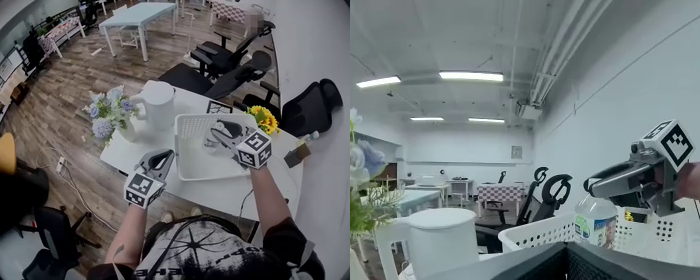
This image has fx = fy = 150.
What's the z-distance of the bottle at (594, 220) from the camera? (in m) 0.19
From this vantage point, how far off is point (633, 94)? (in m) 1.20
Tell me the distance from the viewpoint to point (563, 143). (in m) 3.01
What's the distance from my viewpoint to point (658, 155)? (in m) 0.18
